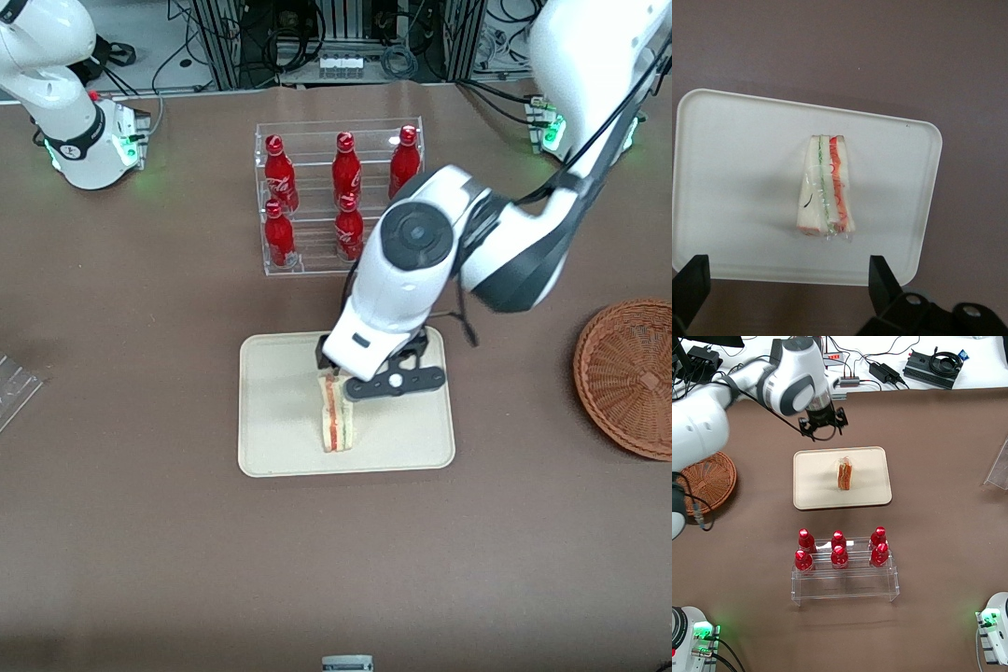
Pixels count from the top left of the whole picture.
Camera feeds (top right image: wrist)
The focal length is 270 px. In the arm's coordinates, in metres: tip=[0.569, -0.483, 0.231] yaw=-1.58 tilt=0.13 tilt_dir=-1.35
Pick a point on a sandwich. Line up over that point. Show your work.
Sandwich: pixel (827, 188)
Going straight down, the gripper lands at: (781, 186)
Error right in the image ≈ 0.057 m
Error up in the image ≈ 0.005 m
Image right, in the arm's axes = (cos(yaw), sin(yaw)) = (cos(-1.58), sin(-1.58)) = (-0.009, -1.000)
Image up, in the arm's axes = (-sin(yaw), cos(yaw)) = (1.000, -0.009)
Move = error right × image right + error up × image up = 0.057 × (-0.009, -1.000) + 0.005 × (1.000, -0.009) = (0.004, -0.057) m
New position = tip + move = (0.569, -0.483) + (0.004, -0.057) = (0.573, -0.540) m
Distance to move = √(0.004² + (-0.057)²) = 0.057 m
Already lined up (within 0.02 m)? 0.057 ≥ 0.02, so no
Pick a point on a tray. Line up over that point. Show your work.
Tray: pixel (740, 183)
Going straight down, the gripper lands at: (781, 186)
Error right in the image ≈ -0.058 m
Error up in the image ≈ 0.007 m
Image right, in the arm's axes = (cos(yaw), sin(yaw)) = (cos(-1.58), sin(-1.58)) = (-0.009, -1.000)
Image up, in the arm's axes = (-sin(yaw), cos(yaw)) = (1.000, -0.009)
Move = error right × image right + error up × image up = -0.058 × (-0.009, -1.000) + 0.007 × (1.000, -0.009) = (0.008, 0.058) m
New position = tip + move = (0.569, -0.483) + (0.008, 0.058) = (0.577, -0.425) m
Distance to move = √(0.008² + 0.058²) = 0.059 m
Already lined up (within 0.02 m)? 0.059 ≥ 0.02, so no
